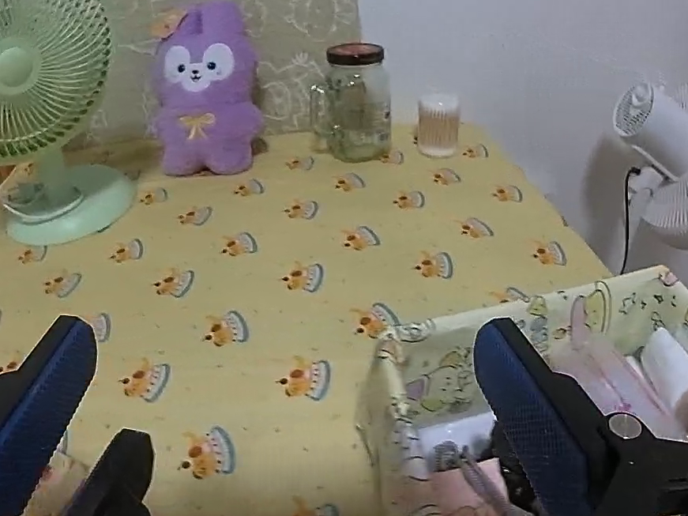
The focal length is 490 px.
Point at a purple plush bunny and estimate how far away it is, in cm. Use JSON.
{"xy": [210, 121], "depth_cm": 58.4}
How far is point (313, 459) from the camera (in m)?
0.262
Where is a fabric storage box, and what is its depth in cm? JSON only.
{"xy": [421, 382], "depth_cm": 23.5}
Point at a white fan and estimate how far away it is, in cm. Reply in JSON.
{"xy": [684, 142], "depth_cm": 53.5}
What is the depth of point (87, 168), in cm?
61.4
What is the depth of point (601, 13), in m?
0.638
